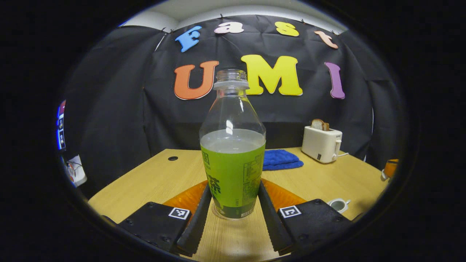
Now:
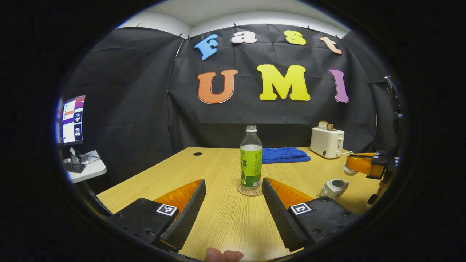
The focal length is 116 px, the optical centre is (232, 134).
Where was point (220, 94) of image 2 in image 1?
[197, 88]
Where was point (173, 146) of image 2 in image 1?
[150, 148]
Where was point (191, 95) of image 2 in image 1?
[167, 91]
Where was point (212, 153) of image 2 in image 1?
[188, 157]
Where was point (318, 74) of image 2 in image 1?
[312, 66]
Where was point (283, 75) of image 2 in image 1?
[271, 66]
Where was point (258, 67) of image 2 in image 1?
[243, 58]
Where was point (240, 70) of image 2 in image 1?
[221, 62]
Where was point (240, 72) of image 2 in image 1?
[221, 63]
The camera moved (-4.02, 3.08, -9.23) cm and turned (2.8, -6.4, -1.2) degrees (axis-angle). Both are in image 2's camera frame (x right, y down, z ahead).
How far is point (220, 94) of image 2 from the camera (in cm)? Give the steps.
Same point in image 1: (197, 88)
Lens distortion: too large to triangulate
Depth ~ 71.2 cm
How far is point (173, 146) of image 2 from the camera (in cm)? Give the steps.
Same point in image 1: (150, 148)
Lens distortion: too large to triangulate
Depth ~ 80.1 cm
